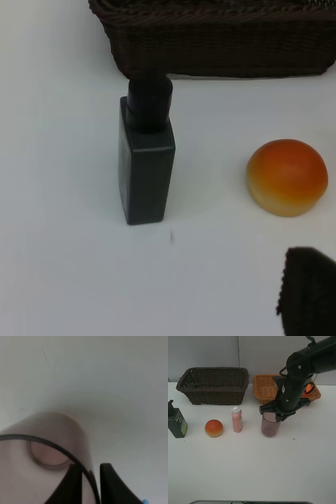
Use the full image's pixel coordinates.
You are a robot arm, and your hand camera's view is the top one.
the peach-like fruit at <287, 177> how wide 66 millimeters.
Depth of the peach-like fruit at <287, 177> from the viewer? 412 millimeters.
